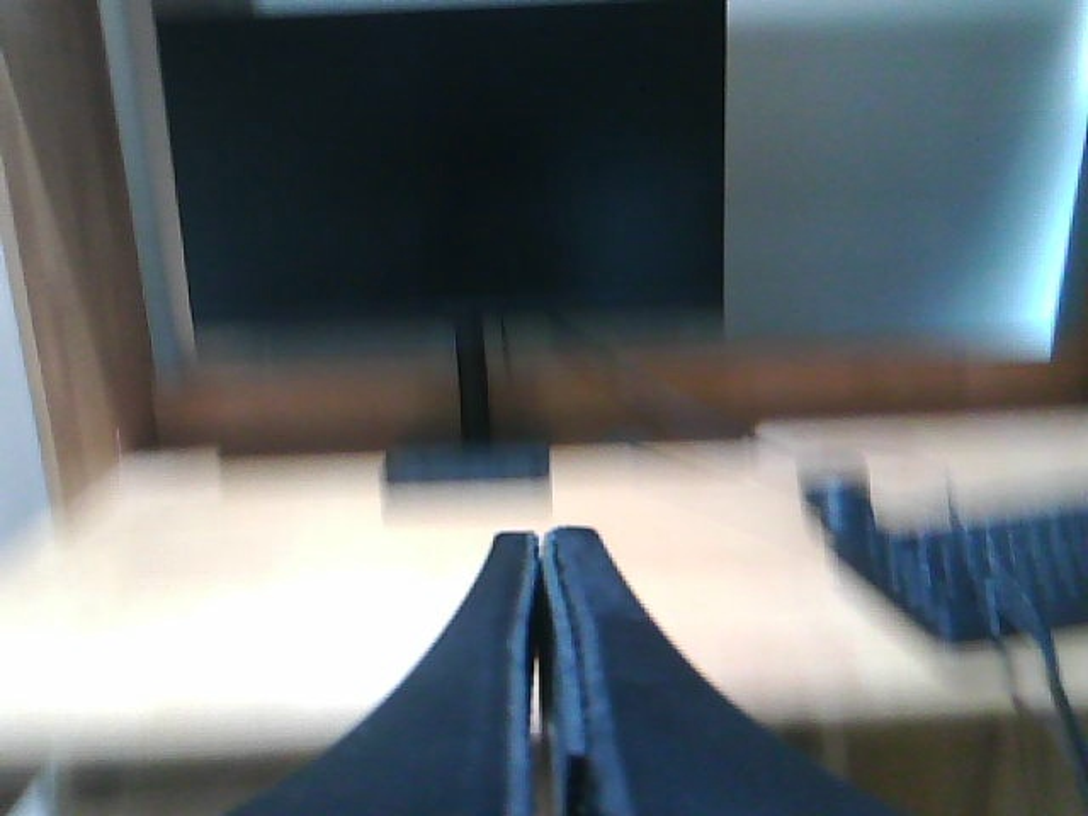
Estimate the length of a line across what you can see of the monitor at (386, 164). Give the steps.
True span ≈ 54.4 cm
Opposite edges: (175, 167), (722, 161)
Span in the image = √((722 − 175)² + (167 − 161)²) = 547 px
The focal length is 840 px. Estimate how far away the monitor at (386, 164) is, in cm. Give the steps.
Distance from the camera = focal length × true span ÷ span in the image = 840 × 54.4 ÷ 547 = 83.5 cm
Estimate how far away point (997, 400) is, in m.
1.061
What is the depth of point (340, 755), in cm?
6.6
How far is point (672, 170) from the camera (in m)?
0.861
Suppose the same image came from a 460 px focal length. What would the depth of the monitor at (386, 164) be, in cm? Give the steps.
Distance from the camera = focal length × true span ÷ span in the image = 460 × 54.4 ÷ 547 = 45.7 cm
